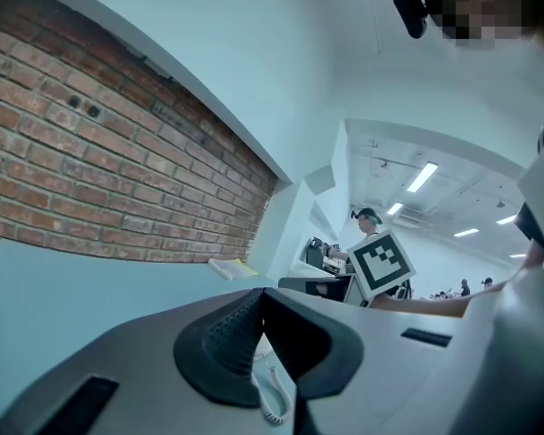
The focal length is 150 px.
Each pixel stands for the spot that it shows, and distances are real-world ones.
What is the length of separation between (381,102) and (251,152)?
1254 millimetres

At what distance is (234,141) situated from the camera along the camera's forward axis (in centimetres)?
72.8

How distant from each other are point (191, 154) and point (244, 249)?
2.390 feet

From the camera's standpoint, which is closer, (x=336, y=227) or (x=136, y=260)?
(x=136, y=260)

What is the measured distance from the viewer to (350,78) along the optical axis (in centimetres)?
117.3

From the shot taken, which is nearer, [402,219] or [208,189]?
[208,189]

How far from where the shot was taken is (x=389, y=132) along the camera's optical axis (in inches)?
42.40

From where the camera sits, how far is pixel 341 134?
112.3 centimetres

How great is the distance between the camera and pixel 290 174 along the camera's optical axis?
1042mm

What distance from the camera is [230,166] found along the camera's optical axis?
0.76 meters

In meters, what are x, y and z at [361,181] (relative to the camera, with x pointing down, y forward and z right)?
(-0.979, 3.934, 2.478)

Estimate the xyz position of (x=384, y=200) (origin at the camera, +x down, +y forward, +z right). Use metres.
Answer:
(-0.521, 4.518, 3.673)

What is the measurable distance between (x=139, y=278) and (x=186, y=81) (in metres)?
0.69

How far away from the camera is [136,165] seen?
398mm

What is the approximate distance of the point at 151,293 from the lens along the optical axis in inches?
14.70

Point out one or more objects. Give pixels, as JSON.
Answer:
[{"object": "cord", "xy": [279, 419]}]

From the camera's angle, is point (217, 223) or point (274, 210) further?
point (274, 210)
